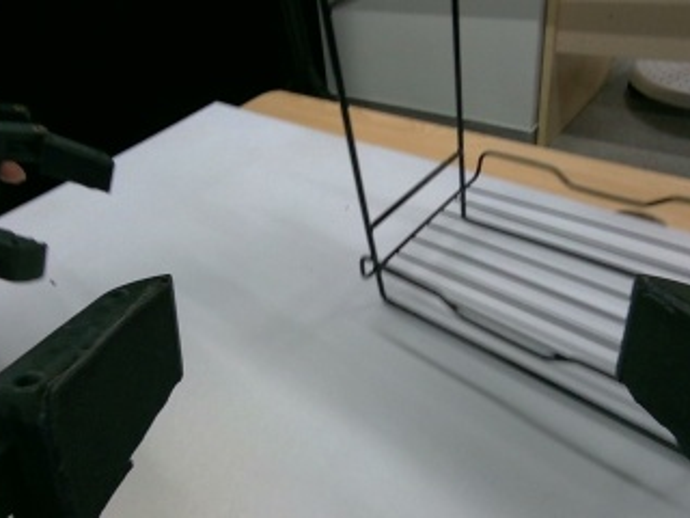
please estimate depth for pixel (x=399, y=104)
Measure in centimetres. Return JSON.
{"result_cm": 173.5}

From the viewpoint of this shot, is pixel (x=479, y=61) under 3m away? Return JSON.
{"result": true}

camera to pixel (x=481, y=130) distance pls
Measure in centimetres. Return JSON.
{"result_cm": 155.7}

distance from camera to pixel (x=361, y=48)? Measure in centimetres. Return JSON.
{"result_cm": 169.6}

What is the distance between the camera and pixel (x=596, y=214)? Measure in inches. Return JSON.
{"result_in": 14.1}

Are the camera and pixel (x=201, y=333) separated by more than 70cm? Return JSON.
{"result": false}

